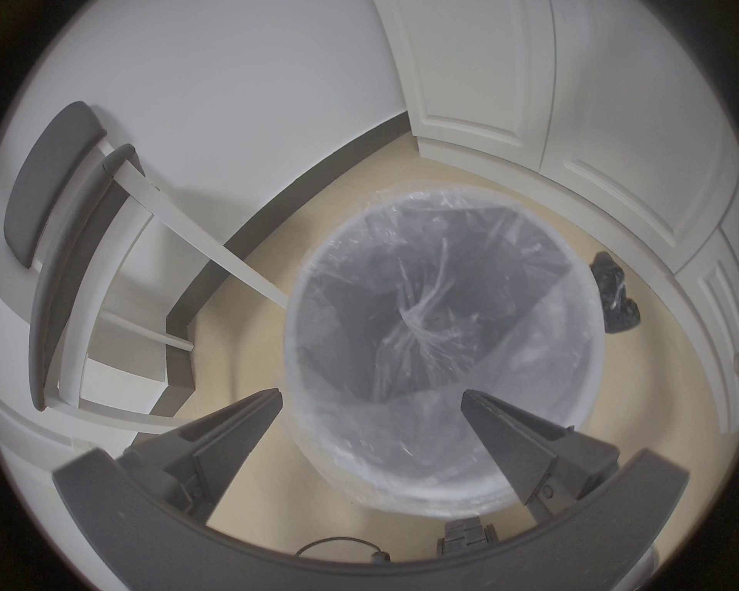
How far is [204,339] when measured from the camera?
537 mm

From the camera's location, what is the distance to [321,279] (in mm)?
182

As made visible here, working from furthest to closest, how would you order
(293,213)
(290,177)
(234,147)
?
(293,213) → (290,177) → (234,147)

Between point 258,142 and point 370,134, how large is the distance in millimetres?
421

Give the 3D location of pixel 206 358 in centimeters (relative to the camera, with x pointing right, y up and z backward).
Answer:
(-50.7, -19.5, -49.7)

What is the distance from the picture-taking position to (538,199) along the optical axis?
0.382m

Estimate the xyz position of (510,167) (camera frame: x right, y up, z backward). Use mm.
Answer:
(356, 326, -380)

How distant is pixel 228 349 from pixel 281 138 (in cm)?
64.7

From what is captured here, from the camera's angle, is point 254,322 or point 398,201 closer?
point 398,201

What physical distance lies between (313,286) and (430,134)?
2.002 feet

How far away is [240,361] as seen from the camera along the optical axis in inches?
17.83

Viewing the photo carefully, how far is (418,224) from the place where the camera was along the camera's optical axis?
0.178 m

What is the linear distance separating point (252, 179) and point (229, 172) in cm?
7.5

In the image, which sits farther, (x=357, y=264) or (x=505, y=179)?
(x=505, y=179)

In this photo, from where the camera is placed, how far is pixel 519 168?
14.30 inches

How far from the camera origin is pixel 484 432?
7.0 cm

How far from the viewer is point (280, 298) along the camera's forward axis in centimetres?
36.7

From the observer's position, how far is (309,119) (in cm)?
48.4

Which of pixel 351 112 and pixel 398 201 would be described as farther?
pixel 351 112

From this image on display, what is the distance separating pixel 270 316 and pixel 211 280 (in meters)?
0.338

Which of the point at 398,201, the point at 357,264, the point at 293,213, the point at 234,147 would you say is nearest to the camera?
the point at 398,201

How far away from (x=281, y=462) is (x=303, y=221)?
670 mm

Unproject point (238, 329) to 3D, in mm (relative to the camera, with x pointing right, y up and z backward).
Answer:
(-379, -95, -505)
